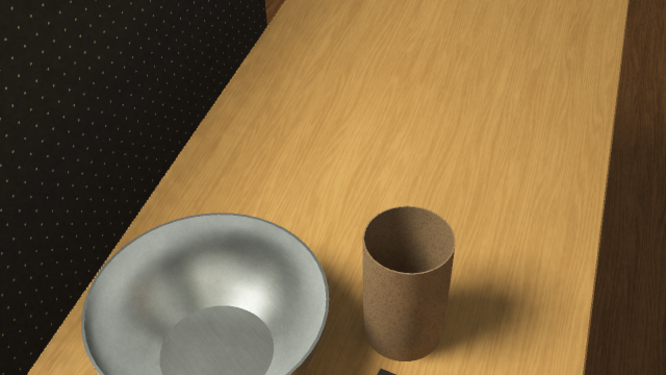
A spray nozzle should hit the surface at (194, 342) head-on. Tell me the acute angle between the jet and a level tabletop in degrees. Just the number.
90
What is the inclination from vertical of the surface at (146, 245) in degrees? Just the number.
10
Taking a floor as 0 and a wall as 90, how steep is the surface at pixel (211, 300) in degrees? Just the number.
37
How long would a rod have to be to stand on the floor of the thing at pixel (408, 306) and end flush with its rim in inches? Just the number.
5
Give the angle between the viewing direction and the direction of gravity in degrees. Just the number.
46
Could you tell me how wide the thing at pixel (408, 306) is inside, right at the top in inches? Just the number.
3
